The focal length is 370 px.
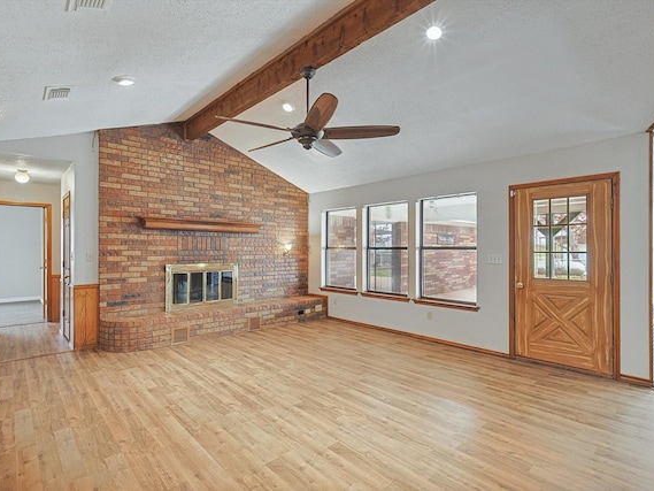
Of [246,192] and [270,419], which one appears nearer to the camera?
[270,419]

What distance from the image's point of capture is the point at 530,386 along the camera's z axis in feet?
12.0

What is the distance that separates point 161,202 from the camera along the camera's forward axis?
5.51m

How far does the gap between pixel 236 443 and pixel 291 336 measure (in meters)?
3.11

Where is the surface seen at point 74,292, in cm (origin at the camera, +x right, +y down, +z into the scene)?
(-331, 62, 478)

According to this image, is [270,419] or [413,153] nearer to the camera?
[270,419]

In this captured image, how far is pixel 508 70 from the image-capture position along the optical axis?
3.25 m

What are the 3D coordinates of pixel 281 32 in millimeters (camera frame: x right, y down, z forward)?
(-375, -1726, 3010)

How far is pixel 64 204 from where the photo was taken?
5.71 metres

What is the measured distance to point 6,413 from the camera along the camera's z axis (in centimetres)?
294

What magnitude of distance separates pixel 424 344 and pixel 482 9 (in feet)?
13.1

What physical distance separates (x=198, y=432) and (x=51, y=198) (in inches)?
230

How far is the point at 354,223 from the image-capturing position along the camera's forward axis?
6.81 meters

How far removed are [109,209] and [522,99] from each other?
5.13 meters

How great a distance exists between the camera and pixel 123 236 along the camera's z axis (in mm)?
5141

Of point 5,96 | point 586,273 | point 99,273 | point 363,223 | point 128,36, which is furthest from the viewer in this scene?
point 363,223

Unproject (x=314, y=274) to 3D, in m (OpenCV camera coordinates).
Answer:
(-0.25, 0.57, 7.36)

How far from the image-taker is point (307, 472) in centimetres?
223

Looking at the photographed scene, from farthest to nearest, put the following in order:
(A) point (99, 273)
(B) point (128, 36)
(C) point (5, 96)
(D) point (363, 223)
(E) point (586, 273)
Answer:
(D) point (363, 223) > (A) point (99, 273) > (E) point (586, 273) > (C) point (5, 96) > (B) point (128, 36)

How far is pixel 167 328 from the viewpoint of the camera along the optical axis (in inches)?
200

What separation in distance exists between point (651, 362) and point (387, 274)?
11.2 ft

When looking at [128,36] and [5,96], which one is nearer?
[128,36]

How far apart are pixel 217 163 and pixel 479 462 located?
5.47m
